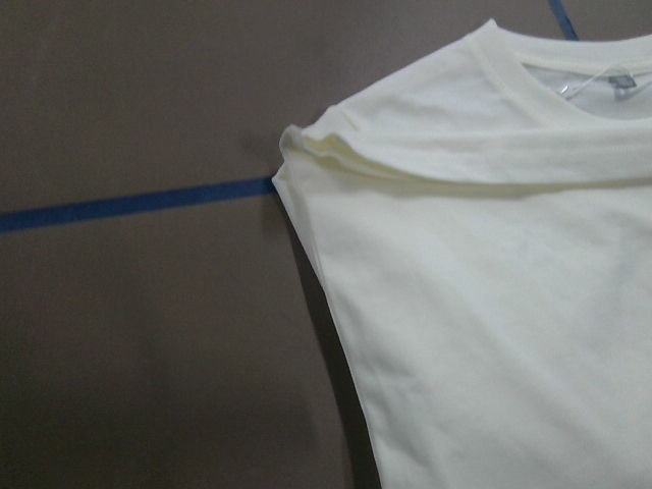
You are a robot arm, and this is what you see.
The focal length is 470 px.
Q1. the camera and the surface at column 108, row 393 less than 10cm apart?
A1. Nope

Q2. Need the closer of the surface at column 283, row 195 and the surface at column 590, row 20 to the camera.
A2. The surface at column 283, row 195

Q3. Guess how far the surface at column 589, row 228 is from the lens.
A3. 26.6cm

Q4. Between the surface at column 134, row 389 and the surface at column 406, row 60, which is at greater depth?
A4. The surface at column 406, row 60

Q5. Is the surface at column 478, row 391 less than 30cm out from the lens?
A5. Yep

